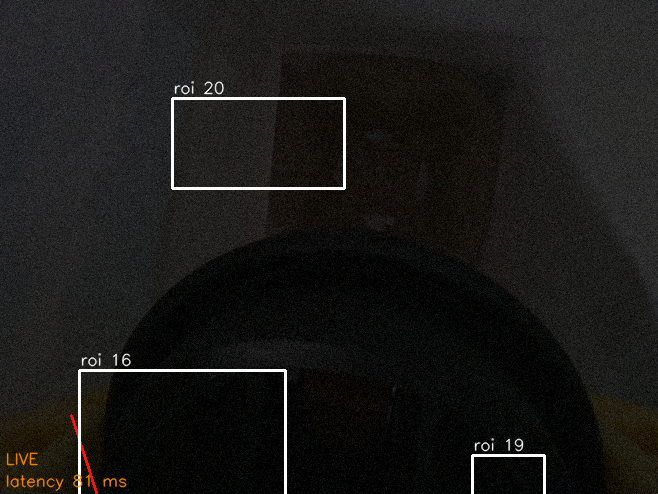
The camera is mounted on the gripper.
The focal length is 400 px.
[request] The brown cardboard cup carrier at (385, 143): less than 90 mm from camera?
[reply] Nope.
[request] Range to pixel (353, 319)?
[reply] Approximately 53 mm.
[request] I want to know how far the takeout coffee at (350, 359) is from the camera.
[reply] Approximately 48 mm.
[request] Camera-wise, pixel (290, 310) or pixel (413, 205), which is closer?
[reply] Pixel (290, 310).
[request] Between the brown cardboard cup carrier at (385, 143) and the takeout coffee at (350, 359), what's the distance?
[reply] Approximately 185 mm.
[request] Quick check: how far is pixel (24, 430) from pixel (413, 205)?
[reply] Approximately 192 mm.
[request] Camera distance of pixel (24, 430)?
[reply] Approximately 70 mm.
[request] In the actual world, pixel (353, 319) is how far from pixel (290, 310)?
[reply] Approximately 9 mm.
